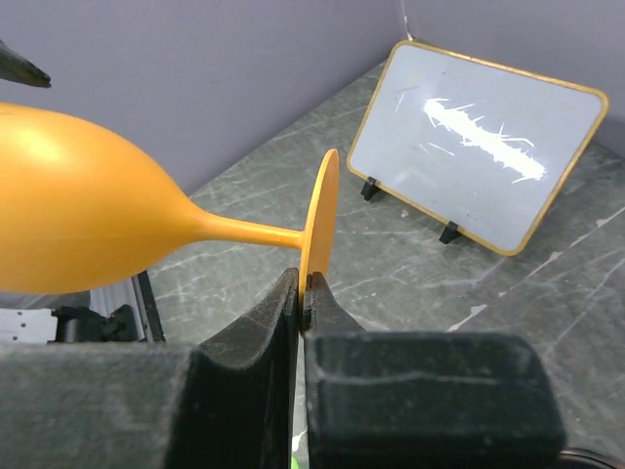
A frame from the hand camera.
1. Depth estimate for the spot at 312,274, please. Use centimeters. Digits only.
13.8
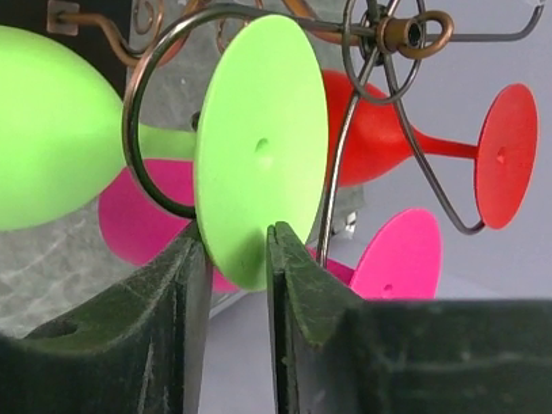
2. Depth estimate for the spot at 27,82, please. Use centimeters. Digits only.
17.9
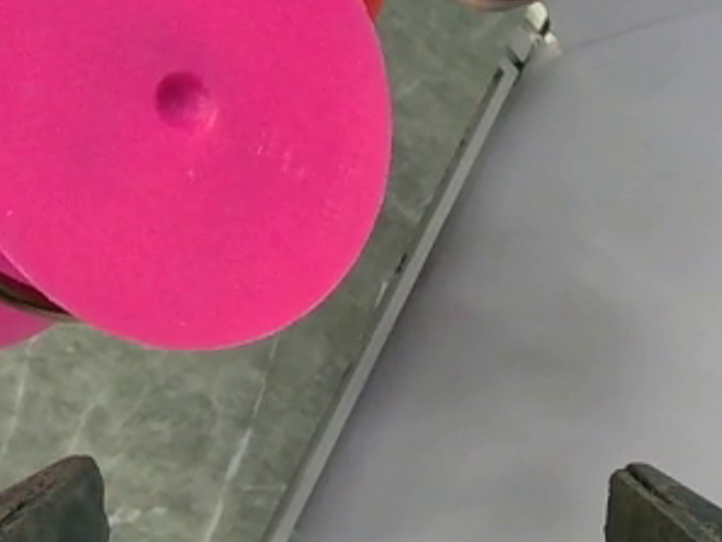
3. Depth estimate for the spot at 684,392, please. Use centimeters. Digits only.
45.1
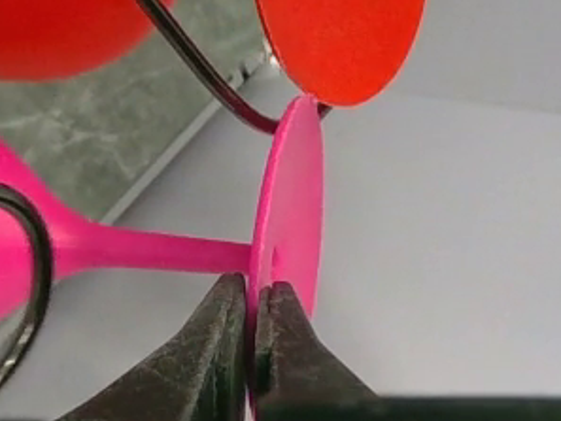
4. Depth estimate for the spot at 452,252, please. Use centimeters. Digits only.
49.3
